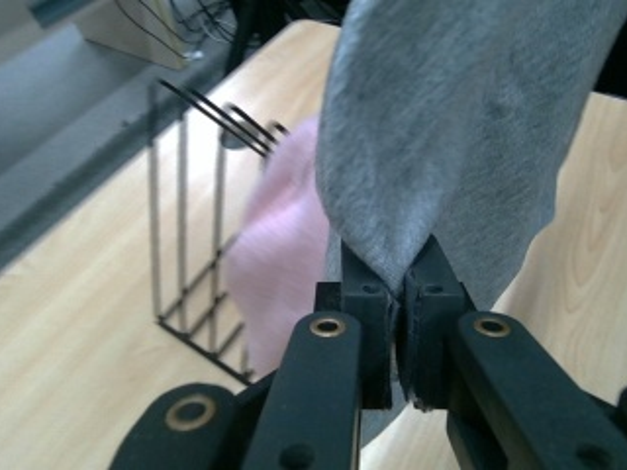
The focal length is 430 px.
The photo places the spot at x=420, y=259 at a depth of 3.7 inches.
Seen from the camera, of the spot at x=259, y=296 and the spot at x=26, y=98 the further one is the spot at x=26, y=98.
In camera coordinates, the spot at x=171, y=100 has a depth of 60.1 inches.
